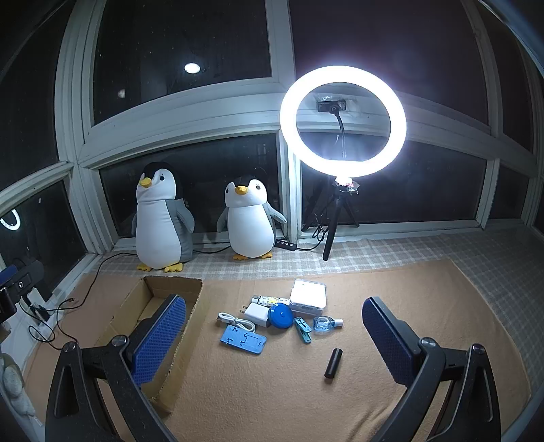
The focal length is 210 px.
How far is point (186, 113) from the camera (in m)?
0.43
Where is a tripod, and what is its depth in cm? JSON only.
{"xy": [341, 122], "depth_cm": 39.5}
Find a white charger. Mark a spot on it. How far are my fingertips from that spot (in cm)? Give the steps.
Where the fingertips would meet: at (274, 293), depth ≈ 12.9 cm
White charger: at (257, 313), depth ≈ 36.9 cm
Ahead = object depth - fingertip depth = 36.9 - 12.9 = 24.0 cm
Right of the fingertips ≈ -3.1 cm
Down from the fingertips ≈ 10.7 cm
Straight-line distance = √(ahead² + right² + down²) = √(24.0² + (-3.1)² + 10.7²) = 26.5 cm
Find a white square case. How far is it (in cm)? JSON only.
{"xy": [308, 296], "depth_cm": 39.0}
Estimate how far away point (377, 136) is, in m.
0.47
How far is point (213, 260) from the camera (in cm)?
57.1
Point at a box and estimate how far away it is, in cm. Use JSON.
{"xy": [177, 285], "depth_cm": 41.2}
